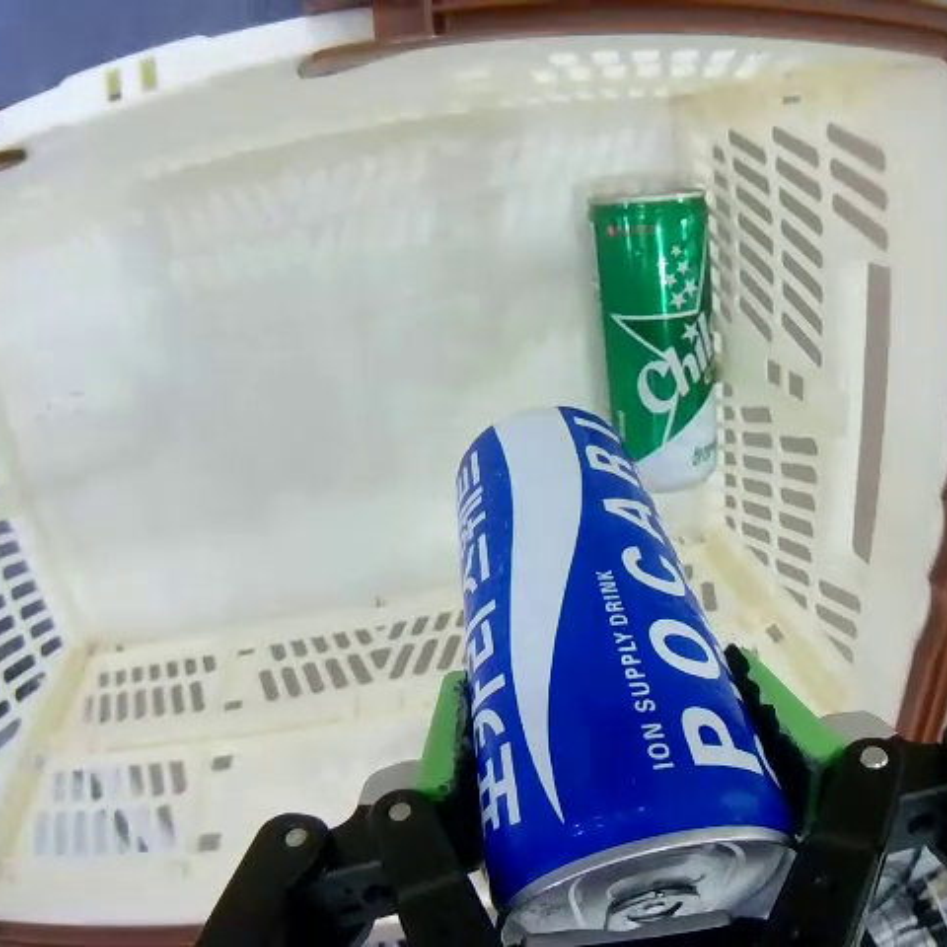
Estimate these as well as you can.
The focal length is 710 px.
Question: narrower than 2.2cm, the green can @ (661, 336)? Reply YES or NO.
Answer: NO

Question: Tell me which of the blue can @ (598, 673) and the green can @ (661, 336) is more distant from the lens.
Answer: the green can

Question: From the green can @ (661, 336), how far is the blue can @ (598, 673) in centimeters?
Answer: approx. 20.9cm

